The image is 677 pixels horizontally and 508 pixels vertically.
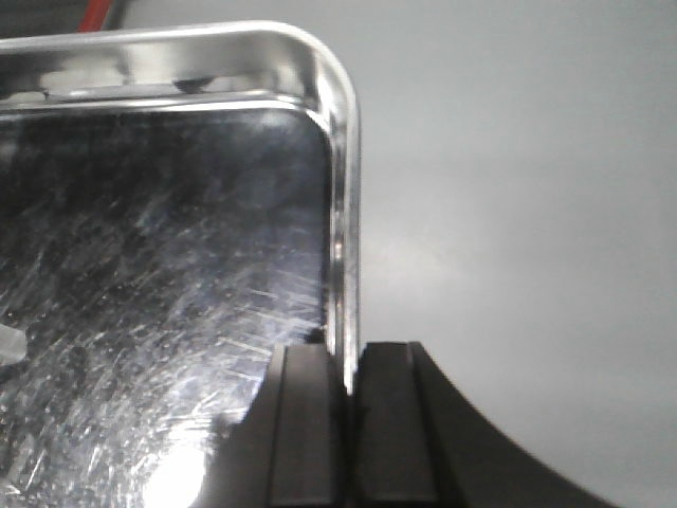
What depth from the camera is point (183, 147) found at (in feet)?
0.49

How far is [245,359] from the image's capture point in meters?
0.14

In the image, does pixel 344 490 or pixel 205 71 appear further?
pixel 205 71

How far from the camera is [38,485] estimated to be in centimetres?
13.8

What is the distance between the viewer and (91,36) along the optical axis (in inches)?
6.14

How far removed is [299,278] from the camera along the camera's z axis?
0.14 meters

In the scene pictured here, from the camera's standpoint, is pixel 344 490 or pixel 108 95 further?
pixel 108 95

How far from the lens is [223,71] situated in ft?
0.50

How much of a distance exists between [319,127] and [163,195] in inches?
1.89

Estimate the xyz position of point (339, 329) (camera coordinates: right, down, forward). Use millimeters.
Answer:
(0, 25, 142)

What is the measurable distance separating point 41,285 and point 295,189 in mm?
76

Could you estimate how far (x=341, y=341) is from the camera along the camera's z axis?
0.456 feet

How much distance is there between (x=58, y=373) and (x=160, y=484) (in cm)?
4.1

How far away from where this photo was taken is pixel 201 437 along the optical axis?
136 mm

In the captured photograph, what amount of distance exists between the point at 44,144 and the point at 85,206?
0.03 m

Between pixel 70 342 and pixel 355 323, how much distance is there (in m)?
0.08

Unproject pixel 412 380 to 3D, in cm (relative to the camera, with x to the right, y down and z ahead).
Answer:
(1.4, 2.7, 9.8)

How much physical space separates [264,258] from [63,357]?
0.199 feet

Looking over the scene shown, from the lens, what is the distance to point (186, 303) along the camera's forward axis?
0.14m

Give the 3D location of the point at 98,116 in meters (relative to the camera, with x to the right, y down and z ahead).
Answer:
(-0.071, -0.036, 0.156)
